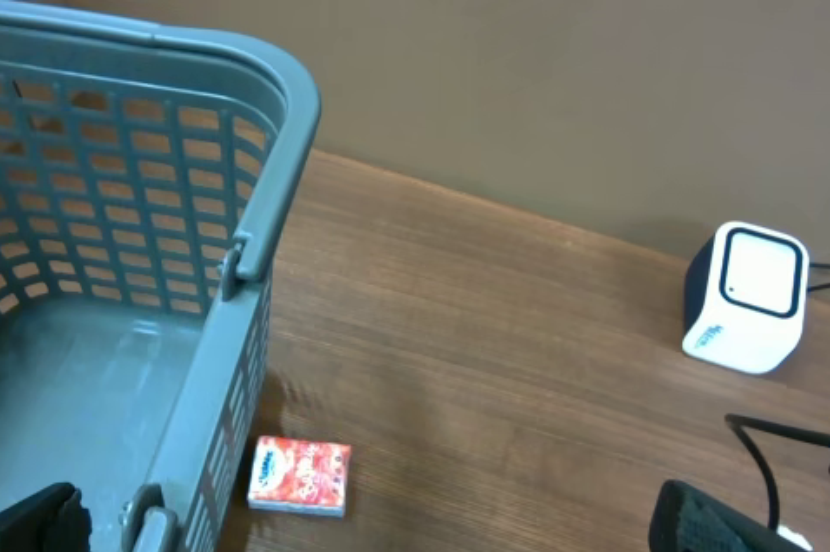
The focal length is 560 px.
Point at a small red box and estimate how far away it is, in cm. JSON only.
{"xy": [297, 476], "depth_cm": 42.7}
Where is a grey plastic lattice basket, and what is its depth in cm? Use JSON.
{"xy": [63, 148], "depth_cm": 37.8}
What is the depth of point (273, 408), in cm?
49.0
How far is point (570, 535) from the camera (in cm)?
44.6
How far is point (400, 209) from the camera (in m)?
0.656
